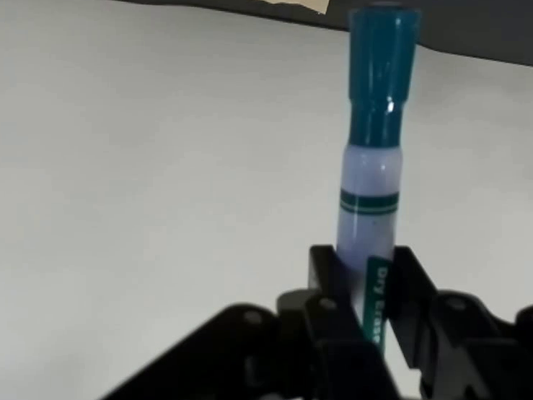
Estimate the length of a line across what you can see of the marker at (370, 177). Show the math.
True size ≈ 1.6 cm
Edge pixels: (342, 176), (399, 179)
Apparent size = √((399 - 342)² + (179 - 176)²) = 57 px
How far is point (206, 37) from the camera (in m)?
0.478
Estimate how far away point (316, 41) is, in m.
0.500
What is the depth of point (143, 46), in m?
0.470
